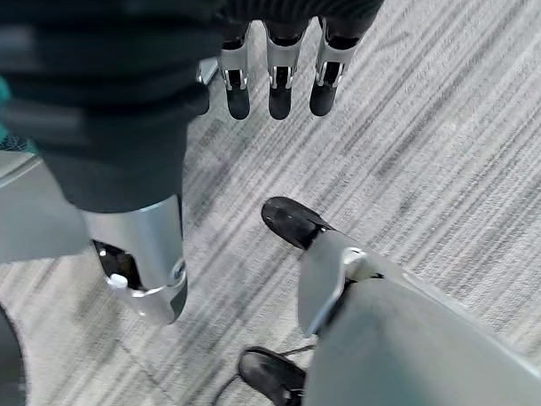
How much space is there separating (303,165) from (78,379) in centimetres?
59.1

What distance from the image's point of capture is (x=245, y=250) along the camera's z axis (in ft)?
1.63

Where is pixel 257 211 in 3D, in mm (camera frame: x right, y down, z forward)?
(-24, 16, 504)

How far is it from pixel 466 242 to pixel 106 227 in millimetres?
531

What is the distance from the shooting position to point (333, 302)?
180 millimetres

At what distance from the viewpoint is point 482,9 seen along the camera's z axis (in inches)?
19.77

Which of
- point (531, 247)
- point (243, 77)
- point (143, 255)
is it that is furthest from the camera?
point (531, 247)

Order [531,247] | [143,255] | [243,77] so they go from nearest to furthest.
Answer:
[143,255] < [243,77] < [531,247]

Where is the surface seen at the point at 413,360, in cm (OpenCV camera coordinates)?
(5.6, 6.2, 10.9)

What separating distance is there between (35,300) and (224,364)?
0.42 metres

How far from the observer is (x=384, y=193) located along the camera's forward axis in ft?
1.56

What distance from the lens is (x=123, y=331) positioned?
1.683 ft

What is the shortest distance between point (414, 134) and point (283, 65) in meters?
0.41

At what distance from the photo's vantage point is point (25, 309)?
0.55m

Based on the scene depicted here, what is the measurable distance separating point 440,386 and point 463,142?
1.582ft

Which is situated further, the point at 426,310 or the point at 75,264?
the point at 75,264

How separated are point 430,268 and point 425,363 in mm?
402

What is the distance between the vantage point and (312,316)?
0.617 ft

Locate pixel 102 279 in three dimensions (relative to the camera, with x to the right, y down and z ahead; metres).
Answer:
(-0.332, 0.152, 0.534)

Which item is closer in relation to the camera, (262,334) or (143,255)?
(143,255)

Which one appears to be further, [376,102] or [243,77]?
[376,102]

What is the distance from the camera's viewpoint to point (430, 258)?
0.46 metres

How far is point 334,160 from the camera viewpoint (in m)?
0.50
